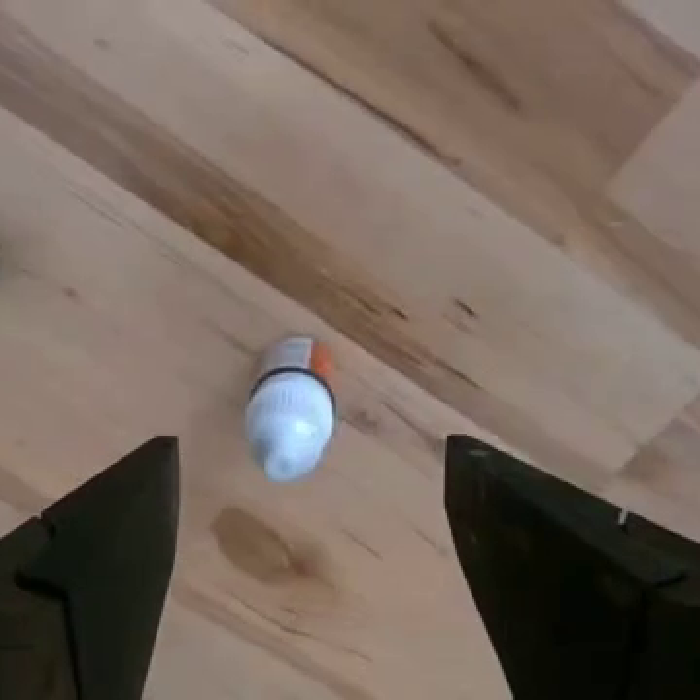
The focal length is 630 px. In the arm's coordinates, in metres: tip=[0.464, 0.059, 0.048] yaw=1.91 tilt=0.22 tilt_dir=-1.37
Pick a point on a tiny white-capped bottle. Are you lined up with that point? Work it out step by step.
Tiny white-capped bottle: pixel (288, 407)
Where the gripper would land: (330, 424)
Error right in the image: about -0.008 m
Error up in the image: about 0.004 m
Image right, in the arm's axes = (cos(yaw), sin(yaw)) = (cos(1.91), sin(1.91)) = (-0.333, 0.943)
Image up, in the arm's axes = (-sin(yaw), cos(yaw)) = (-0.943, -0.333)
Move = error right * image right + error up * image up = -0.008 * (-0.333, 0.943) + 0.004 * (-0.943, -0.333) = (-0.001, -0.009) m
New position = tip + move = (0.464, 0.059) + (-0.001, -0.009) = (0.463, 0.050) m
Length of the move = sqrt((-0.001)^2 + (-0.009)^2) = 0.009 m
Lined up (within 0.02 m)? 0.009 < 0.02, so yes
